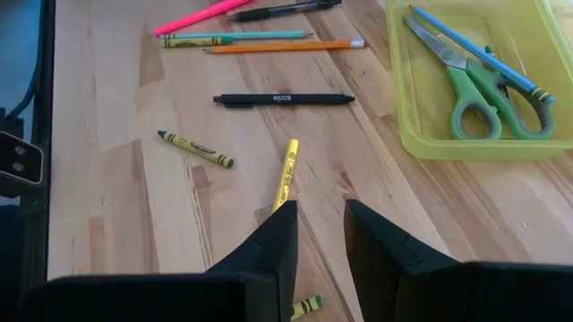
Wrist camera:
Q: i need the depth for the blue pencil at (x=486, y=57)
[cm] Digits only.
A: 27.0
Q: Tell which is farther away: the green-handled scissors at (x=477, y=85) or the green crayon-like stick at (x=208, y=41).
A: green crayon-like stick
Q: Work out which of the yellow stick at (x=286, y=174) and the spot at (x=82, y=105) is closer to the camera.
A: yellow stick at (x=286, y=174)
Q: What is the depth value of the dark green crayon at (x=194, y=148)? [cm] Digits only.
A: 27.7
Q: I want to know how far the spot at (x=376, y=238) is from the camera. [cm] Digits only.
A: 7.1
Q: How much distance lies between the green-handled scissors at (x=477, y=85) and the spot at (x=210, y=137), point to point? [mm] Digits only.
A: 261
